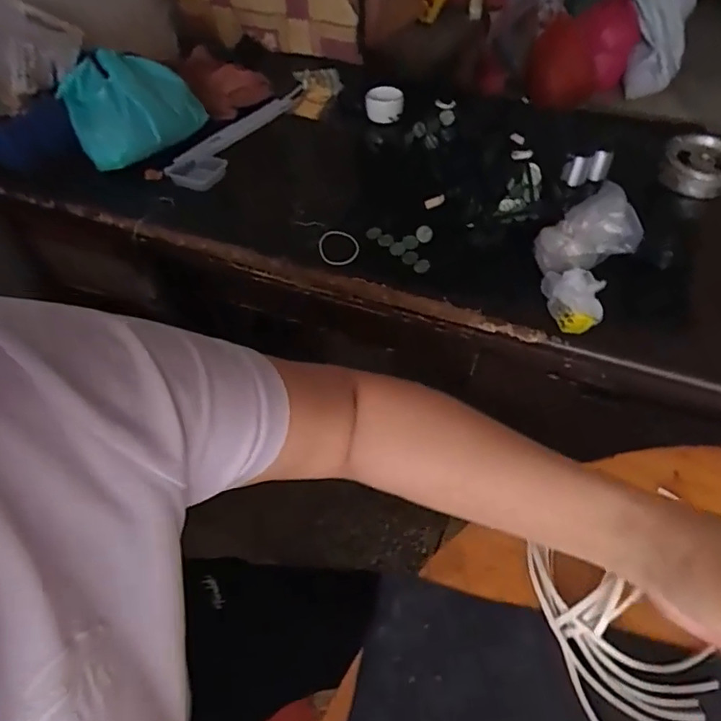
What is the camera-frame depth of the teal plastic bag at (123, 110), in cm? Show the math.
Opposite edges: (76, 136), (185, 82)
Real size across the line of sight ≈ 20.3 cm
Size in pixels = √((185 − 76)² + (136 − 82)²) = 122 px
Focal length ≈ 540 px
Depth = focal length × real size / size in pixels = 540 × 20.3 / 122 = 89.9 cm
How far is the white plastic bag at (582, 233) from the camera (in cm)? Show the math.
Opposite edges: (537, 264), (634, 210)
Real size across the line of sight ≈ 15.4 cm
Size in pixels = √((634 − 537)² + (264 − 210)²) = 111 px
Depth = focal length × real size / size in pixels = 540 × 15.4 / 111 = 74.9 cm
